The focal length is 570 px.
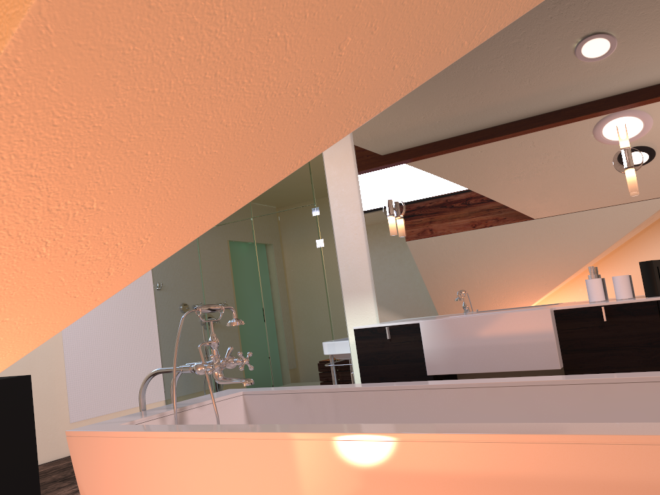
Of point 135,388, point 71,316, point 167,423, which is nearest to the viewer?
point 71,316

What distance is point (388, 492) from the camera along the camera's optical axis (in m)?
1.28

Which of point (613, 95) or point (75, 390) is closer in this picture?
point (613, 95)

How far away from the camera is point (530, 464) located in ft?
3.68

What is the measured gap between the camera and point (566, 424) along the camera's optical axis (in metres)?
1.17

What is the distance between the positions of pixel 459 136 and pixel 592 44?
78cm

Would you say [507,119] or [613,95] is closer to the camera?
[613,95]

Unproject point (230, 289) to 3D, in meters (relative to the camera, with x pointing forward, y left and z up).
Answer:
(5.35, 0.93, -0.18)

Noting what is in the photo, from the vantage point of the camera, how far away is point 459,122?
3.21 m

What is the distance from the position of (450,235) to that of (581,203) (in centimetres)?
69

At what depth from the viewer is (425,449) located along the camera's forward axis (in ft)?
4.04

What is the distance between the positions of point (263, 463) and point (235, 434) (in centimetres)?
11

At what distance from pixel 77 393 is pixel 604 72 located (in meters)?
4.62

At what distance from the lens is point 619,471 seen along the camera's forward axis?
3.43 ft

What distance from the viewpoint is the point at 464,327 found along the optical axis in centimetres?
271

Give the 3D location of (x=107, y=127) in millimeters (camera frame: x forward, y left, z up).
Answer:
(613, 239, 153)

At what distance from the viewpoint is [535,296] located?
2.97 meters

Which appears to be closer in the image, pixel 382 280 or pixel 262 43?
pixel 262 43

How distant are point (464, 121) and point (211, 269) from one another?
10.1 ft

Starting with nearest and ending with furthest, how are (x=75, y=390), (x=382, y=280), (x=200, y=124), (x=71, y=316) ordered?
(x=200, y=124), (x=71, y=316), (x=382, y=280), (x=75, y=390)

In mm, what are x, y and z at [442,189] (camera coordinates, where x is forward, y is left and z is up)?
(3240, -638, 457)

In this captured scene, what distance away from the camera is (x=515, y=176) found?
304cm

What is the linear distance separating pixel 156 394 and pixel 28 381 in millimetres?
2322
